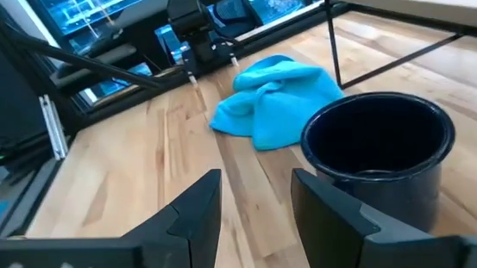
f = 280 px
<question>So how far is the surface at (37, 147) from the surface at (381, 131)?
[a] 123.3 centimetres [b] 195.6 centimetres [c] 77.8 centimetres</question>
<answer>[c] 77.8 centimetres</answer>
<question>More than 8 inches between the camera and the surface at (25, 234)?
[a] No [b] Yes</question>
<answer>[b] Yes</answer>
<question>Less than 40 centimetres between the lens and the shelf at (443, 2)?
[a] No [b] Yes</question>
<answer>[b] Yes</answer>
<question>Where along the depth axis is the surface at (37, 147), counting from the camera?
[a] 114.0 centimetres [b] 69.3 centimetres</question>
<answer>[b] 69.3 centimetres</answer>
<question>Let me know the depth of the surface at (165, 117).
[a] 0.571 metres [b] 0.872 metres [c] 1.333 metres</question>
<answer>[a] 0.571 metres</answer>
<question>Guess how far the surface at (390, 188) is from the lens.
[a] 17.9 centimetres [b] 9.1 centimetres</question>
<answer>[a] 17.9 centimetres</answer>
